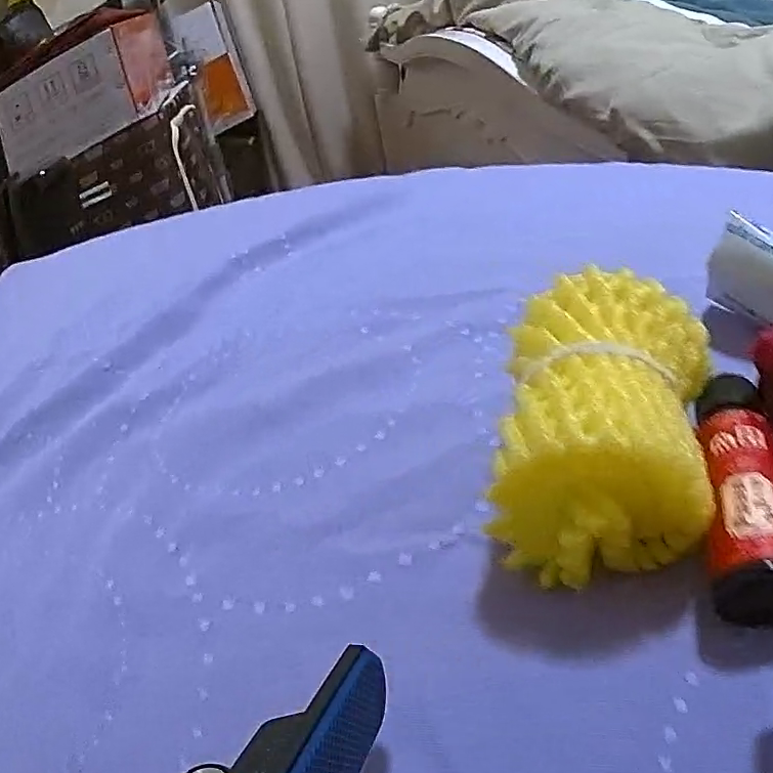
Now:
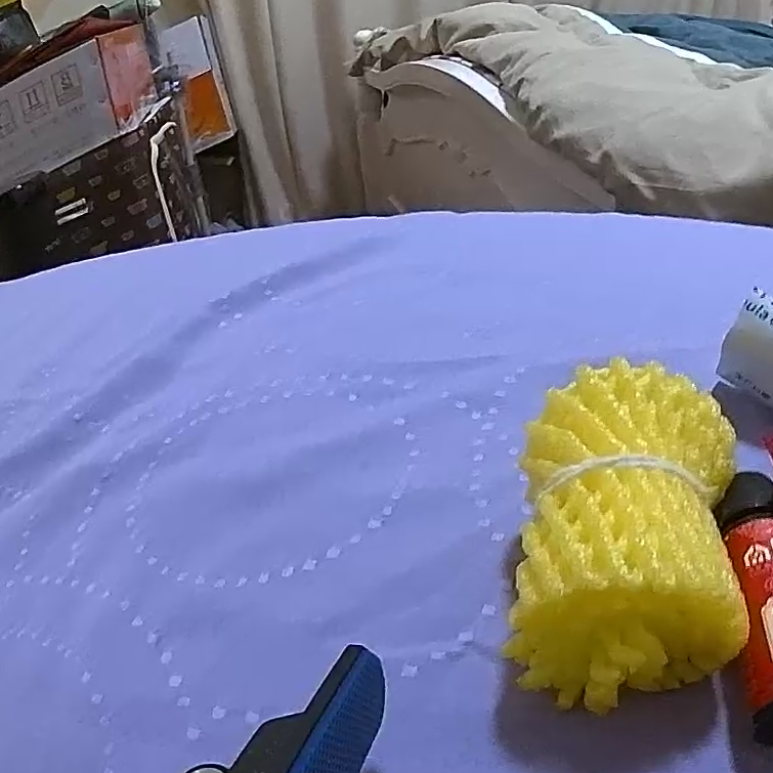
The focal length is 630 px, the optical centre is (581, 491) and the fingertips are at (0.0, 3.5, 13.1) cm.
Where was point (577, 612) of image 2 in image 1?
[543, 480]
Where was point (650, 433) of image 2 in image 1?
[617, 326]
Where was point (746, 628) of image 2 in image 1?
[709, 502]
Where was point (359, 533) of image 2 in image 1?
[365, 444]
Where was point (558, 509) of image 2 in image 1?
[530, 393]
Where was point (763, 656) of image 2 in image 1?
[720, 529]
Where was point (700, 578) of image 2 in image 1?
[653, 440]
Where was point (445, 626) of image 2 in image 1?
[441, 520]
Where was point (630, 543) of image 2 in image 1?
[588, 412]
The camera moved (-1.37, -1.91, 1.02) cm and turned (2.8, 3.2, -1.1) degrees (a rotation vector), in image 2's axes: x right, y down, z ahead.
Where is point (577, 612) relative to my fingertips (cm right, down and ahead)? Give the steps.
Same point in image 1: (543, 480)
Lens distortion: small
Without the rotation = (543, 480) rotated by (-2.8, -3.2, 1.1) degrees = (507, 510)
Disparity in y = 510 - 612 = -102 px
Pixels from centre = 510 - 491 = 19 px
Depth = (focal length × move down - pixels from centre × move ahead) / disparity = (630 × (-1.91) - 19 × 1.02) / (-102) = (-1203.3 - 19.38) / (-102) = -1222.68 / (-102) = 12.0 cm
Right of the camera = (x - centre x) × depth / focal length = (577 - 581) × 12.0 / 630 = -0.1 cm
Down from the camera = (y - centre y) × depth / focal length = (612 - 491) × 12.0 / 630 = 2.3 cm
Offset = (right, down, depth) - fingertips = (-0.1, 2.3, 12.0) - (0.0, 3.5, 13.1) = (-0.1, -1.2, -1.1) cm
Would closing now pinch that exact spot? maybe
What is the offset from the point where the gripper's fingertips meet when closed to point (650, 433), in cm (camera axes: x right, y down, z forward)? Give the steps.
Same point in image 1: (617, 326)
Lens distortion: small
Without the rotation = (617, 326) rotated by (-2.8, -3.2, 1.1) degrees = (584, 359)
Disparity in y = 359 - 433 = -74 px
Pixels from centre = 359 - 491 = -132 px
Depth = (focal length × move down - pixels from centre × move ahead) / disparity = (630 × (-1.91) - (-132) × 1.02) / (-74) = (-1203.3 - (-134.64)) / (-74) = -1068.66 / (-74) = 14.4 cm
Right of the camera = (x - centre x) × depth / focal length = (650 - 581) × 14.4 / 630 = 1.6 cm
Down from the camera = (y - centre y) × depth / focal length = (433 - 491) × 14.4 / 630 = -1.3 cm
Offset = (right, down, depth) - fingertips = (1.6, -1.3, 14.4) - (0.0, 3.5, 13.1) = (1.6, -4.8, 1.3) cm
Would closing now pinch that exact spot? no
